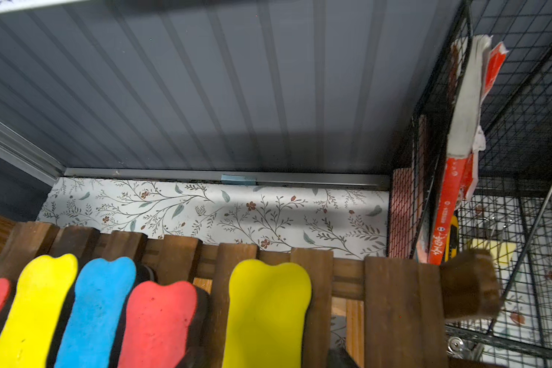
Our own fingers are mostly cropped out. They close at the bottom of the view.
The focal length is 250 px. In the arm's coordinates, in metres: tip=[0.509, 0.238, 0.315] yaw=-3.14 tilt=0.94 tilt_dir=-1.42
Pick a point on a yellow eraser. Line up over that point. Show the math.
Yellow eraser: at (262, 331)
Going straight down, the gripper lands at: (273, 360)
Gap right in the picture ≈ -0.005 m
Gap up in the picture ≈ 0.011 m
Picture right, in the arm's axes = (cos(yaw), sin(yaw)) = (cos(-3.14), sin(-3.14)) = (-1.000, -0.002)
Picture up, in the arm's axes = (-sin(yaw), cos(yaw)) = (0.002, -1.000)
Move = gap right · picture right + gap up · picture up = -0.005 · (-1.000, -0.002) + 0.011 · (0.002, -1.000) = (0.005, -0.011) m
Target = tip + move = (0.509, 0.238) + (0.005, -0.011) = (0.514, 0.227) m
Length of the move = √(0.005² + (-0.011)²) = 0.012 m
Lined up before the move (within 0.02 m)? 0.012 < 0.02, so yes
